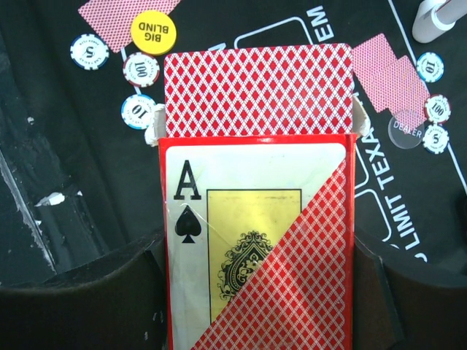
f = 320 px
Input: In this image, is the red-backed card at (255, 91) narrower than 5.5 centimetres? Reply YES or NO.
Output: YES.
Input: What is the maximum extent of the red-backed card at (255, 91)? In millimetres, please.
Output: Roughly 62 millimetres.
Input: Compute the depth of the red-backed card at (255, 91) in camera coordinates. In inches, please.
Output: Roughly 4.1 inches.
